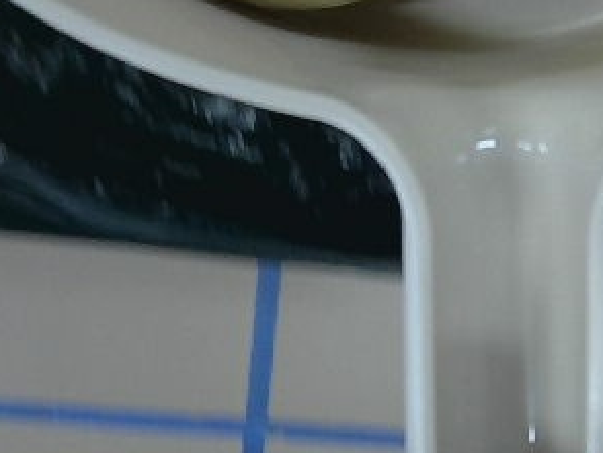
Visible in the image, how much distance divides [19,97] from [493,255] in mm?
153

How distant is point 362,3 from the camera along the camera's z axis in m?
0.207

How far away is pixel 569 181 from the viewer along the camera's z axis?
0.492 ft

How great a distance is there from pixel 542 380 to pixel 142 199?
144 millimetres

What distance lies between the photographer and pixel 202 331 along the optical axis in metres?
0.409

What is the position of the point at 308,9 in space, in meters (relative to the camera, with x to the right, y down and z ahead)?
(0.002, -0.045, 0.206)

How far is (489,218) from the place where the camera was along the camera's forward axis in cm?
15.3

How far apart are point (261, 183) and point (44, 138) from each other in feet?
0.185

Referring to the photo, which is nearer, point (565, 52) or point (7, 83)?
point (565, 52)

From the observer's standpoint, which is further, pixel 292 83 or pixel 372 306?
pixel 372 306

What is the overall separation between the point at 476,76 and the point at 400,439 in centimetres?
27.4

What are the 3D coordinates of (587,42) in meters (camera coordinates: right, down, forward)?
(0.059, -0.038, 0.195)

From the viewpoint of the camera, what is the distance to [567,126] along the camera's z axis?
152 mm

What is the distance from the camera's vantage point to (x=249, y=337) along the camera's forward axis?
0.409 meters

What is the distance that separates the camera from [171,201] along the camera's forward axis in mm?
266

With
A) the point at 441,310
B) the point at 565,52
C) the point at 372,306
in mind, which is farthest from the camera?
the point at 372,306

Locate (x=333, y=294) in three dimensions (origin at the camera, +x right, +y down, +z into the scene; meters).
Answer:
(0.013, 0.028, 0.402)

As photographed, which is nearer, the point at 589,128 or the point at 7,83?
the point at 589,128

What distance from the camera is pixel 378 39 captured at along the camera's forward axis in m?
0.204

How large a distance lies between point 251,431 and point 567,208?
11.43 inches

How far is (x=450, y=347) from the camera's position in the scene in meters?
0.149

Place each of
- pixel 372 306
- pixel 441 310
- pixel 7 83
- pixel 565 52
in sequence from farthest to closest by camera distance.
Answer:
pixel 372 306 > pixel 7 83 > pixel 565 52 > pixel 441 310

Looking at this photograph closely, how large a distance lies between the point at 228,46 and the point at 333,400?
26.5 cm
